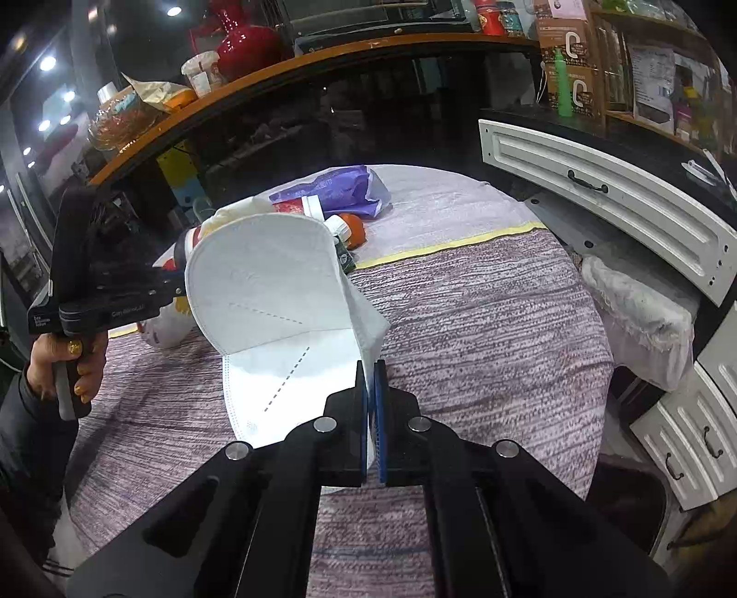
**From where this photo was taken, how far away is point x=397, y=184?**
41.0 centimetres

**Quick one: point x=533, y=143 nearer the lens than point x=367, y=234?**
No

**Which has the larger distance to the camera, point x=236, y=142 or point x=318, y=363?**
Point x=236, y=142

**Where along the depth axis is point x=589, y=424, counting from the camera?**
11.7 centimetres

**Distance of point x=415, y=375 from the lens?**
18.0 centimetres

